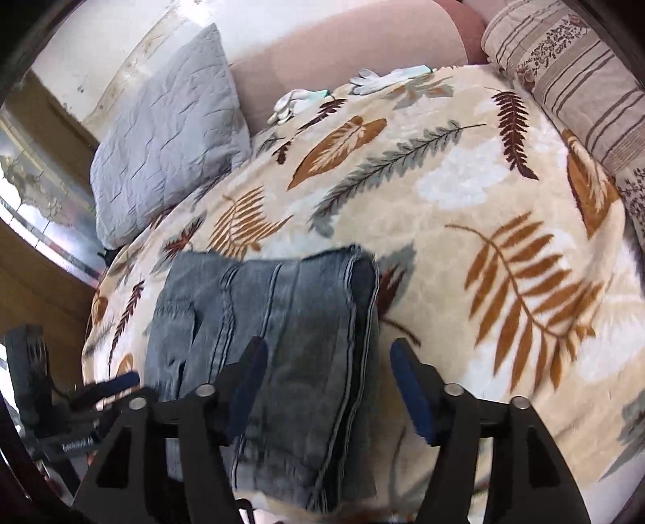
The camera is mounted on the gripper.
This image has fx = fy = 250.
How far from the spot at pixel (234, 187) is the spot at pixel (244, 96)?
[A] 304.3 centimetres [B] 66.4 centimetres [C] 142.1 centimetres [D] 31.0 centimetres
[D]
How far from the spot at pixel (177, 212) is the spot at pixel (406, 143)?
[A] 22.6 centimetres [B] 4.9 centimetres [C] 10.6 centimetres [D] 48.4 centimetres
[D]
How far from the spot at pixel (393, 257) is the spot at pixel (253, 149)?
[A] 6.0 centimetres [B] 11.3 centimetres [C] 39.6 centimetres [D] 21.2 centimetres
[C]
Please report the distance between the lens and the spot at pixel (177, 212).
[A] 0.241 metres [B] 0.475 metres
[B]
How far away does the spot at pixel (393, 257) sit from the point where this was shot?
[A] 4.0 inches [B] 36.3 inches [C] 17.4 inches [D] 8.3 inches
[D]
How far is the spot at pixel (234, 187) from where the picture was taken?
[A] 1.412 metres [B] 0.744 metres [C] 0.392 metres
[C]
